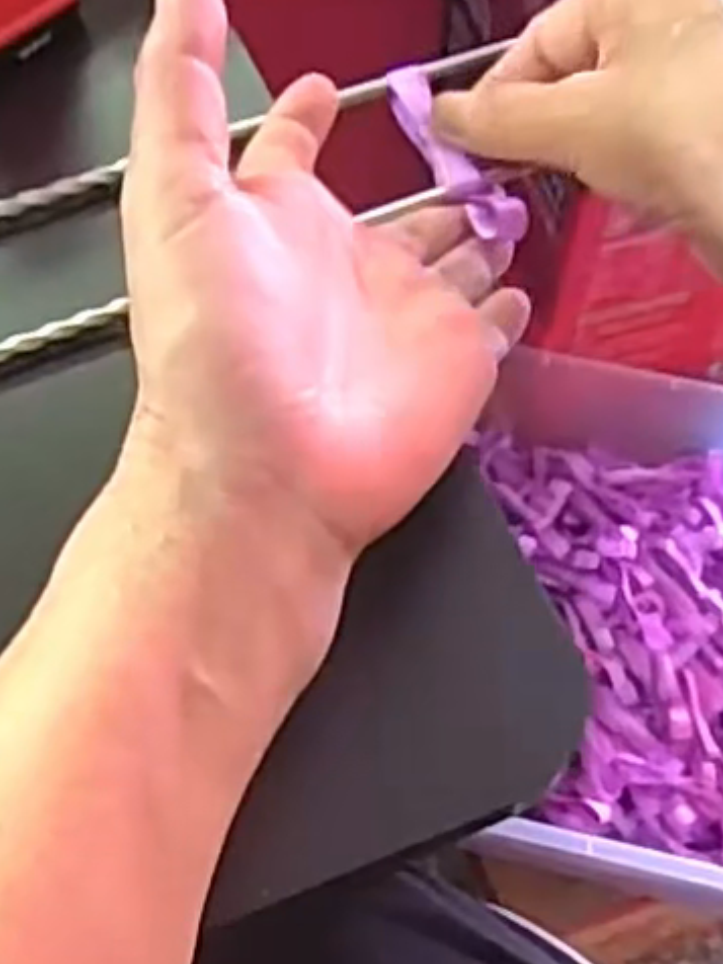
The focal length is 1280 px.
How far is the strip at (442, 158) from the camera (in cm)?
37.9
